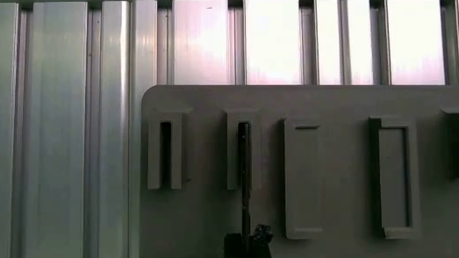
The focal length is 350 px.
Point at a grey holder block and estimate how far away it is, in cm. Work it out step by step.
Location: (393, 134)
Edges: (393, 116), (399, 238)
Span in the image = √((399 - 393)² + (238 - 116)²) = 122 px
True span ≈ 5.9 cm
Depth = focal length × true span / span in the image = 350 × 5.9 / 122 = 16.9 cm
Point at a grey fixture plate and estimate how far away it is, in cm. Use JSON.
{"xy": [380, 213], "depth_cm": 17.1}
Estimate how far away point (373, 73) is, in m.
0.19
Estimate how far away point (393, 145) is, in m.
0.17
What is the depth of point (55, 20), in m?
0.19
